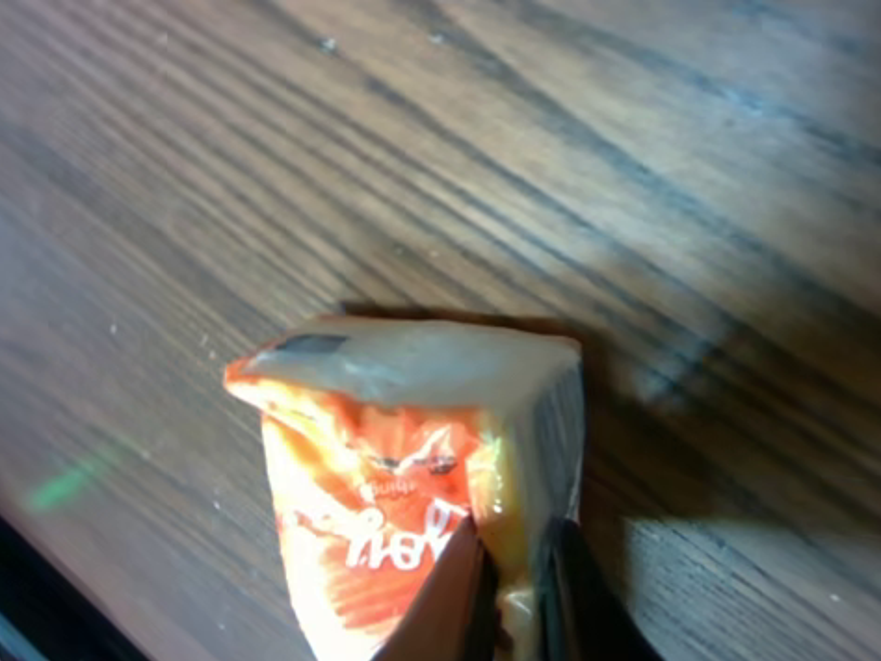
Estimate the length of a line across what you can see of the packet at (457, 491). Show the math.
Physical size ~ 5.0 cm
Edge pixels: (272, 491), (578, 491)
Size in pixels = 578 - 272 = 306 px
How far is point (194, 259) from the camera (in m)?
0.13
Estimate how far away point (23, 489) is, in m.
0.29
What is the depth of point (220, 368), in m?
0.14
